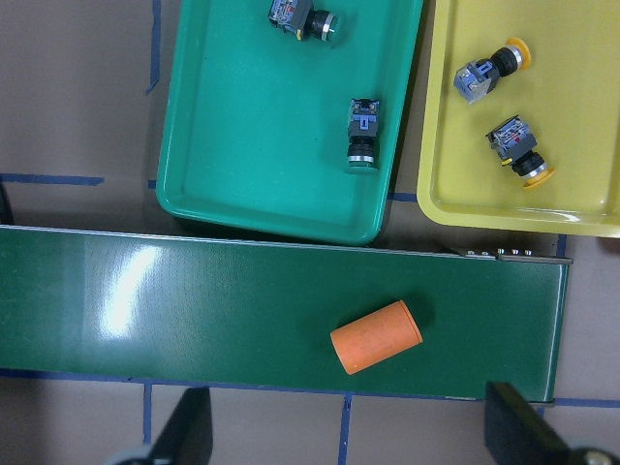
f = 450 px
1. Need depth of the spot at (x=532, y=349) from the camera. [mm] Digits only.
469
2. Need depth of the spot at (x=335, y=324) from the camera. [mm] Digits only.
470
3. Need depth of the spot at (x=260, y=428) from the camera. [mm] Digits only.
552
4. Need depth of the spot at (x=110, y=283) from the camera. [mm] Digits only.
463
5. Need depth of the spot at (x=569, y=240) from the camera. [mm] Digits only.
527
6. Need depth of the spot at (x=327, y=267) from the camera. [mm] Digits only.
464
